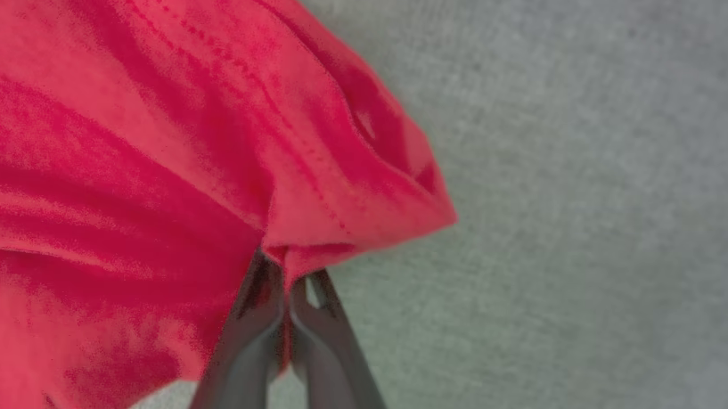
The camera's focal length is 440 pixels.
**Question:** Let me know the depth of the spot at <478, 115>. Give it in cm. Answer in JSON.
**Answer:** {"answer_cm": 10.4}

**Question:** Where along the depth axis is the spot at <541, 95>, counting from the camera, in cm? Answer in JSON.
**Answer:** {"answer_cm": 10.6}

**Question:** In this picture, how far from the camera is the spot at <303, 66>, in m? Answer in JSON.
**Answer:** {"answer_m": 0.090}

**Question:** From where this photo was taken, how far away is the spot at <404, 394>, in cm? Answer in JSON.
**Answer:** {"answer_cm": 11.8}

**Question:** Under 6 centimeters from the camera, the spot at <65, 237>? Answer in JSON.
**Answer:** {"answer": false}

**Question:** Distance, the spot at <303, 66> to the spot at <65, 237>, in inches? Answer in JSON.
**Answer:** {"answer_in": 2.7}

